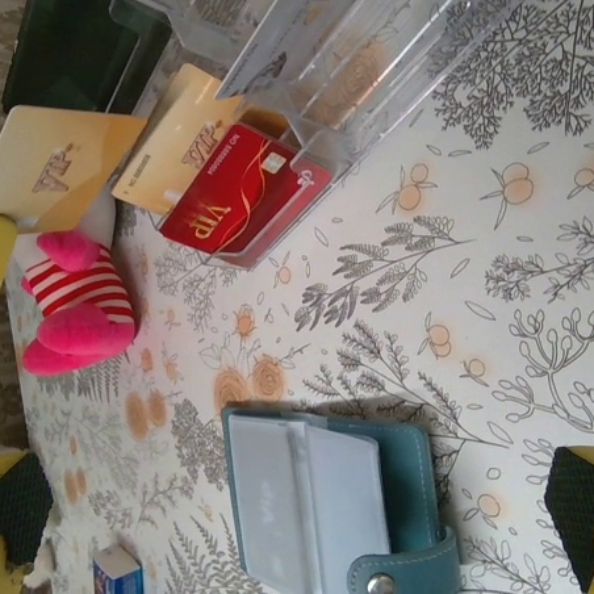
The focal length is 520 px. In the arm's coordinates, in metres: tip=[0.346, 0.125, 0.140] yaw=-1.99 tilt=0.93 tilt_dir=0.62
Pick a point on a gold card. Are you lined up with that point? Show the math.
Gold card: at (46, 160)
Spot straight below the gripper: (574, 372)
Offset right in the picture ≈ -0.149 m
Offset up in the picture ≈ 0.082 m
Picture right, in the arm's axes = (cos(yaw), sin(yaw)) = (cos(-1.99), sin(-1.99)) = (-0.407, -0.913)
Picture up, in the arm's axes = (-sin(yaw), cos(yaw)) = (0.913, -0.407)
Move = offset right × picture right + offset up × picture up = -0.149 × (-0.407, -0.913) + 0.082 × (0.913, -0.407) = (0.136, 0.103) m
Goal = tip + move = (0.346, 0.125) + (0.136, 0.103) = (0.482, 0.228) m
Length of the move = √(0.136² + 0.103²) = 0.171 m
Lined up (within 0.02 m)? 0.171 ≥ 0.02, so no
